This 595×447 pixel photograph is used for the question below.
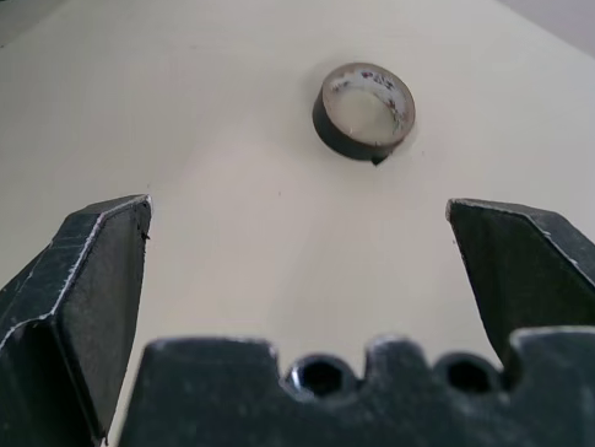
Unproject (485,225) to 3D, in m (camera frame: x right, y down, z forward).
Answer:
(0.034, 0.000, 0.090)

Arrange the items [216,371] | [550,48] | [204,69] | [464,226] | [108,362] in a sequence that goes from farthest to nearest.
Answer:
[550,48]
[204,69]
[464,226]
[108,362]
[216,371]

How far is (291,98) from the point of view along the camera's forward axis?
262mm

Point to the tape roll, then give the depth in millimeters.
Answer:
[363, 111], 269 millimeters

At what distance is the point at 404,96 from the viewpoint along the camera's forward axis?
26.6 centimetres

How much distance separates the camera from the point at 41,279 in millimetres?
62

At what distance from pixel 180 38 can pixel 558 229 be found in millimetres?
227

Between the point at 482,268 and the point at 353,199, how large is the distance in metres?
0.158

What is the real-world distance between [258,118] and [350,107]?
5.2cm

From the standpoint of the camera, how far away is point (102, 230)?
0.239 feet

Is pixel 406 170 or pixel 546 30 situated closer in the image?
pixel 406 170

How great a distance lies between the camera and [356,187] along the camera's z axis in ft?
0.831

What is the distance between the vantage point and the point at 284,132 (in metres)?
0.254

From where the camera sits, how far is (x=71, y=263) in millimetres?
65

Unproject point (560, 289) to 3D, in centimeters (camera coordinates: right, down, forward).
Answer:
(3.7, 0.9, 7.1)

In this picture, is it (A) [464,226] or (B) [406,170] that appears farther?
(B) [406,170]

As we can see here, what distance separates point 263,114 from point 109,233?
18.8 cm

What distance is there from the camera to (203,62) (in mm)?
252
